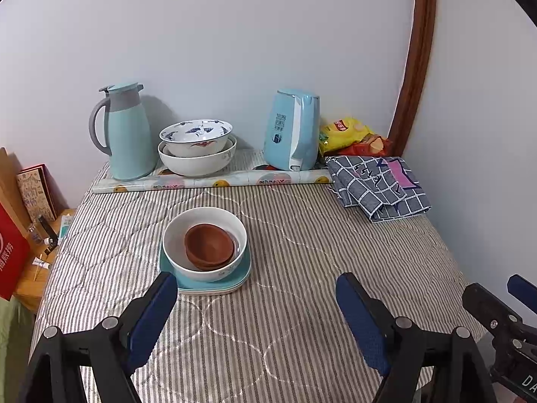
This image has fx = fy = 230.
Suppose the image were accidentally flipped left-to-right. On which side of centre would the white bowl near column 173, row 240 then be, right or left? Answer: Right
Which way, right or left, should the robot turn its wrist to bring the white bowl near column 173, row 240 to the middle of the picture? Answer: Left
